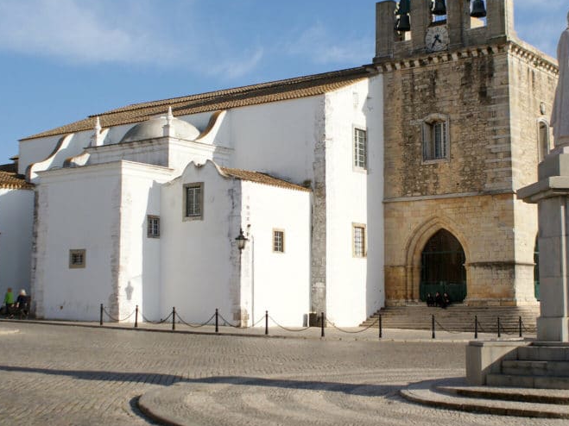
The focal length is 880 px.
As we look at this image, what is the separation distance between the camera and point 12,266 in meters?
36.5

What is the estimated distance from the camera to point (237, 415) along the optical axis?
33.5 ft

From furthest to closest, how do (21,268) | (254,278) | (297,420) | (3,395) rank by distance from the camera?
(21,268) → (254,278) → (3,395) → (297,420)

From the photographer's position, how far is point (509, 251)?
30805 mm

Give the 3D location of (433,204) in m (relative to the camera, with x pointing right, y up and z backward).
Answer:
(5.63, 0.31, -33.06)

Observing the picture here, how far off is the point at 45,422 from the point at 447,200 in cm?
2440

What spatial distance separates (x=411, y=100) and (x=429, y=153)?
7.43 ft

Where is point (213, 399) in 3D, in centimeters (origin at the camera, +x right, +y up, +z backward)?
(-90, -238, -1145)

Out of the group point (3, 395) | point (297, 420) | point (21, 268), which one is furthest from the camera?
point (21, 268)

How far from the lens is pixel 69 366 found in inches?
642

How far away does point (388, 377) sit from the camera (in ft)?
45.9

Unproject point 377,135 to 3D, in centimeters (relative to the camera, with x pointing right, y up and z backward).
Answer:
(365, 303, -3442)

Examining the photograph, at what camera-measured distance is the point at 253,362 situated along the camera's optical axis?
17.3 metres

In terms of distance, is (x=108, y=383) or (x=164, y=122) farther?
(x=164, y=122)

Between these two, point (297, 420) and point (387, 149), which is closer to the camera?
point (297, 420)

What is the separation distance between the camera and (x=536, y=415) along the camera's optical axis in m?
9.51

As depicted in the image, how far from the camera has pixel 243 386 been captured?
12.9 m

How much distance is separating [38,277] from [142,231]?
470 centimetres

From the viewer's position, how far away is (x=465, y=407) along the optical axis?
33.1ft

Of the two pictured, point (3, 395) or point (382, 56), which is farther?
point (382, 56)

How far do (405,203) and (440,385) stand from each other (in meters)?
22.5

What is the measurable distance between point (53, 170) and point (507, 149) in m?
16.7

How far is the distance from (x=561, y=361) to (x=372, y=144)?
23.9m
